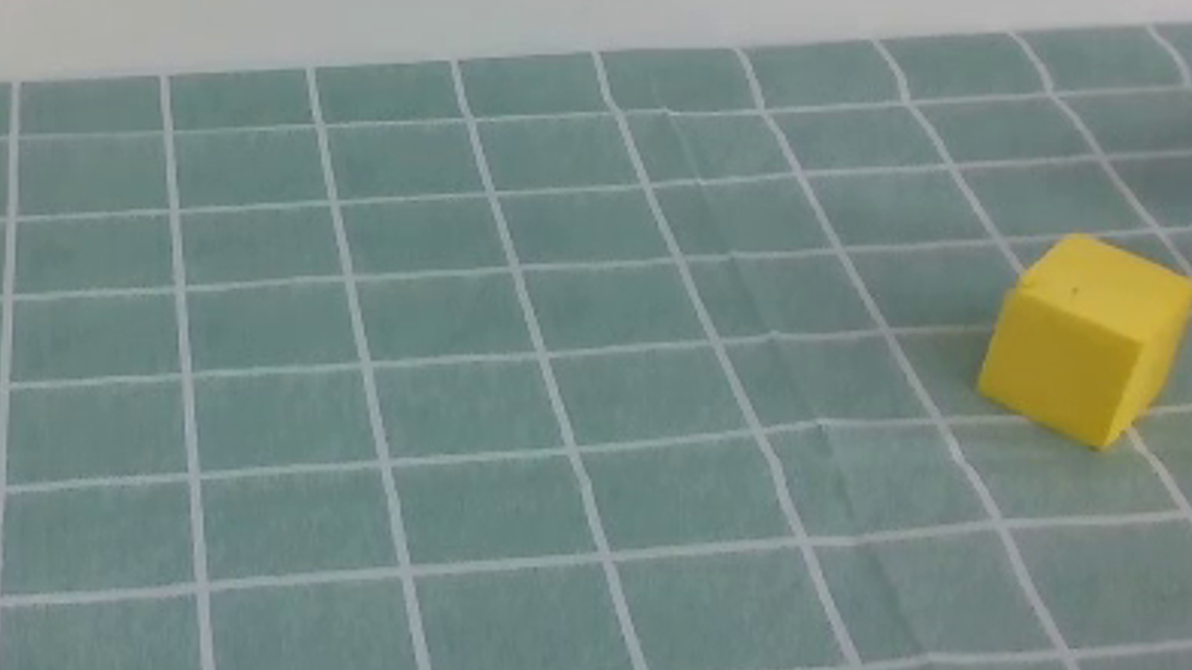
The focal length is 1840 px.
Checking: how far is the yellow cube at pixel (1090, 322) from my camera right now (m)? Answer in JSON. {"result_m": 0.457}
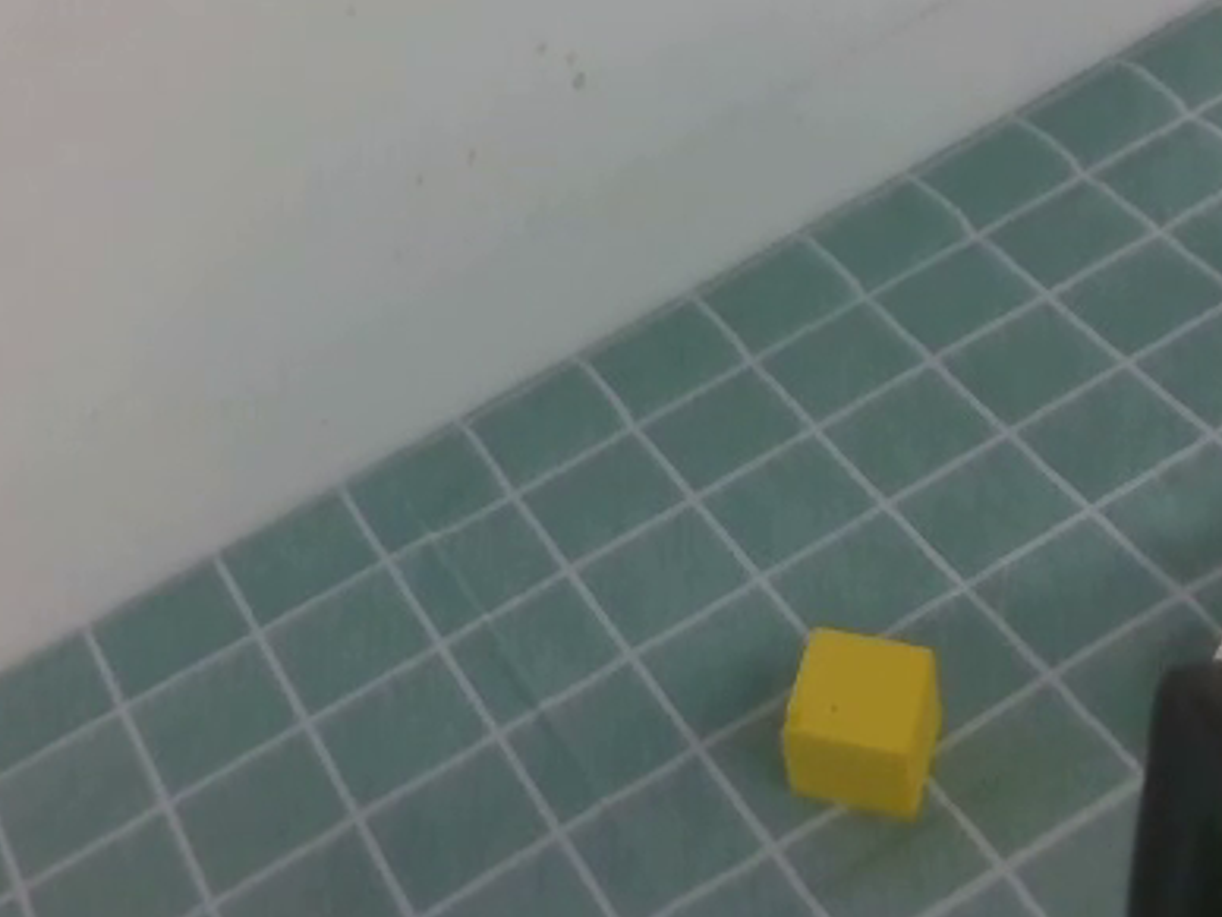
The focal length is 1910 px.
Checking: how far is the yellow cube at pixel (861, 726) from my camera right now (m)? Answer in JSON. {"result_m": 0.524}
